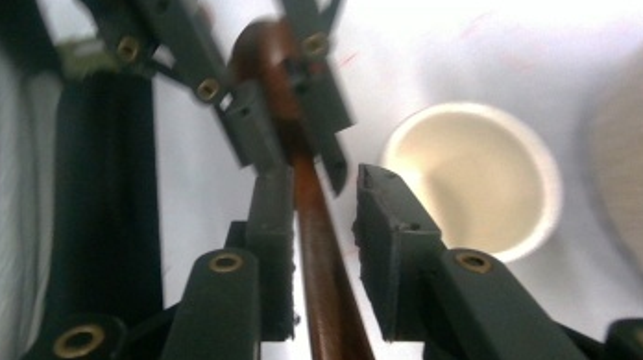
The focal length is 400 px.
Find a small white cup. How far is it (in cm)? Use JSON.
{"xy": [470, 159], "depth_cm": 17.8}
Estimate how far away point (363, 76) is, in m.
0.244
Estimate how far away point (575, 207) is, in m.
0.212
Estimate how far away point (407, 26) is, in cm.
25.7
